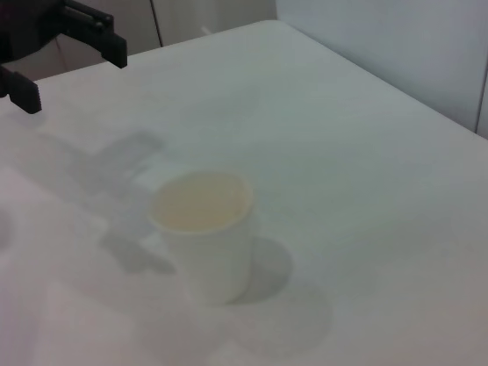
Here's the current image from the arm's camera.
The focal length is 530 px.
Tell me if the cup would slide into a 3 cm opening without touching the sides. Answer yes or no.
no

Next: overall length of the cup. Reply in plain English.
That's around 10.1 cm.

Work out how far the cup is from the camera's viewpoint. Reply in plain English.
It's roughly 41.5 cm from the lens.

